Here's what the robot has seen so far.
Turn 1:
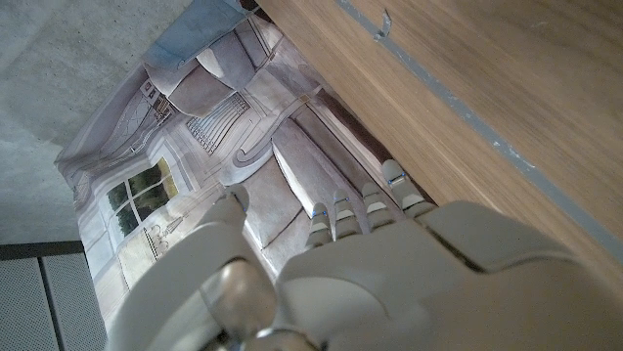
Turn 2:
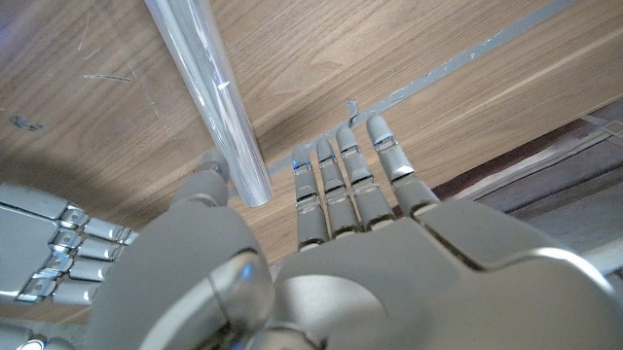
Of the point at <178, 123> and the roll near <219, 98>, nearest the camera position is the roll near <219, 98>.
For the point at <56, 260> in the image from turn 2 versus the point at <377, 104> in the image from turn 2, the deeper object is the point at <377, 104> in the image from turn 2.
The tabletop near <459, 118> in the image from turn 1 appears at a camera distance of 25.4 centimeters.
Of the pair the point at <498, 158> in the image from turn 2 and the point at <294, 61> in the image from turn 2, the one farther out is the point at <498, 158> in the image from turn 2.
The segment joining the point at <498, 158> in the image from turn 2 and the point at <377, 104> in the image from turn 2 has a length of 35.0 centimeters.
